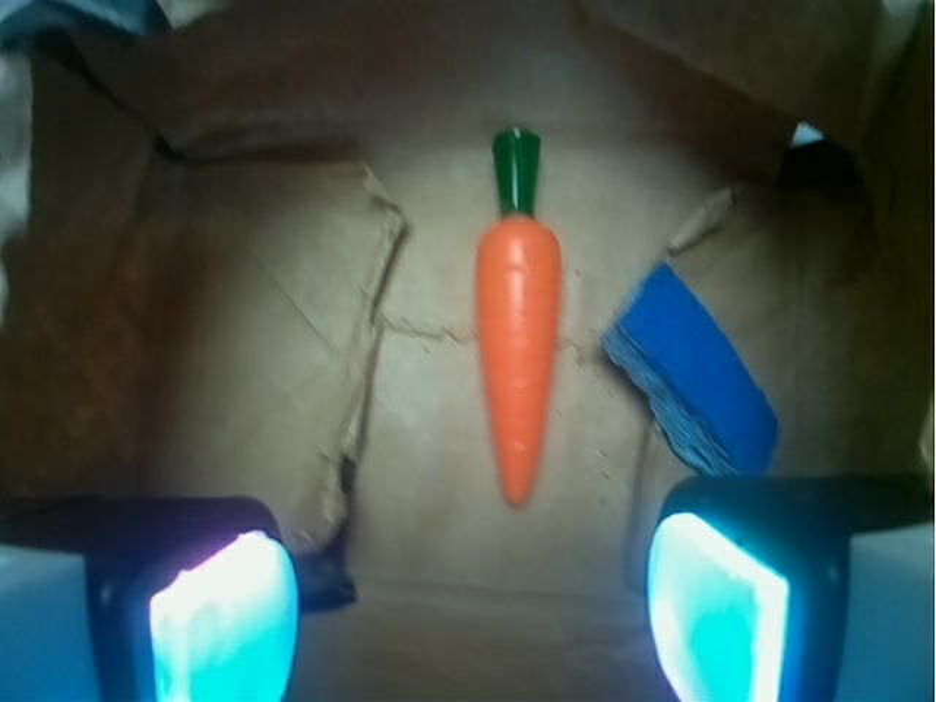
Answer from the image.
How far off is the blue sponge block at pixel 696,372 from whoever took this picture in centimeters? Leave out the unit. 14.7
How far off is the carrot at pixel 518,335 from whoever took this picture in centimeters? Leave out the unit. 15.8
narrower than 5 cm, the carrot at pixel 518,335? (yes/no) Yes
Whats the length of the carrot at pixel 518,335
[centimeters] Leave out the unit. 13.0
